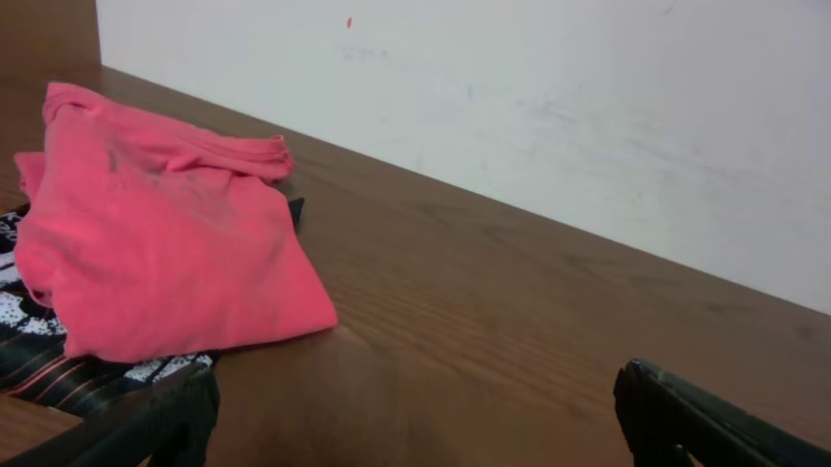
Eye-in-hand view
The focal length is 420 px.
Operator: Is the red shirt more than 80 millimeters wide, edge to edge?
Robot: Yes
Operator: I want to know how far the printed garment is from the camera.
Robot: 218 millimeters
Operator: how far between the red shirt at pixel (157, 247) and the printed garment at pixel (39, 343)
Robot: 72 millimeters
